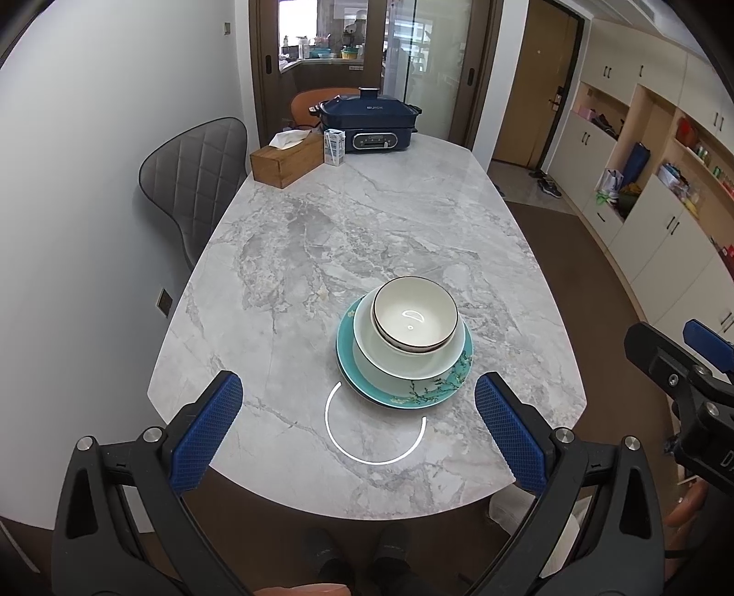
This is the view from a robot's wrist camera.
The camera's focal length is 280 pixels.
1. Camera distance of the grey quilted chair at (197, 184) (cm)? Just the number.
84.4
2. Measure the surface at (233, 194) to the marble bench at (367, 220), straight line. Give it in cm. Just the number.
66.8
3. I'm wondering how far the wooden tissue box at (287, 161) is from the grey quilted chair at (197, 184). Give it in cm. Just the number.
41.0
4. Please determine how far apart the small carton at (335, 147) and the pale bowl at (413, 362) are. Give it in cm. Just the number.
69.5
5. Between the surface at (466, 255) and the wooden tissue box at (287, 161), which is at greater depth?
wooden tissue box at (287, 161)
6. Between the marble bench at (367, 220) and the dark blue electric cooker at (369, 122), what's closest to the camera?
marble bench
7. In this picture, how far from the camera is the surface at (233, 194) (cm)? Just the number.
100.8
